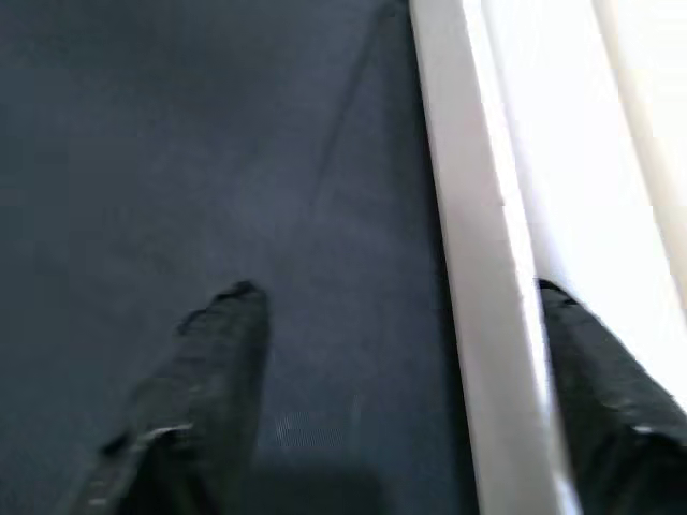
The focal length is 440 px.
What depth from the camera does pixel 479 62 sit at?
95 mm

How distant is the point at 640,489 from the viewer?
2.42 inches

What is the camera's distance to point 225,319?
0.079 metres

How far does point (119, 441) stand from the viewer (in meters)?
0.057

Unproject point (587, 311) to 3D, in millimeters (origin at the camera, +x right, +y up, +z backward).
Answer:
(46, -10, -80)

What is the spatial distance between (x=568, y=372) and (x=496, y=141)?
0.152 feet

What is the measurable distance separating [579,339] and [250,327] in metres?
0.059

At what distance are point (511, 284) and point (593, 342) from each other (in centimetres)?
1.7

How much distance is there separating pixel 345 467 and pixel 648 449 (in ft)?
0.254

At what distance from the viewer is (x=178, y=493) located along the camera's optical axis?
62 mm

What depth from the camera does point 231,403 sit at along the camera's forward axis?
0.229 ft

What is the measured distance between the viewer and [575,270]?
10.6 cm

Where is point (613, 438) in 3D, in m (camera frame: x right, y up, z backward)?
(0.041, -0.028, -0.065)

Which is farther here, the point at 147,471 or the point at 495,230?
the point at 495,230

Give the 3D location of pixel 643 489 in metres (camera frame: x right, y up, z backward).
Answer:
(0.043, -0.033, -0.061)

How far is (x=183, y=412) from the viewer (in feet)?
0.199

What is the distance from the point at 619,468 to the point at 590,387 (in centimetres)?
1.2

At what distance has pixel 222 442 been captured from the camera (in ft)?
0.219

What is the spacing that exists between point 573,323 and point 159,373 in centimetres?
7.1
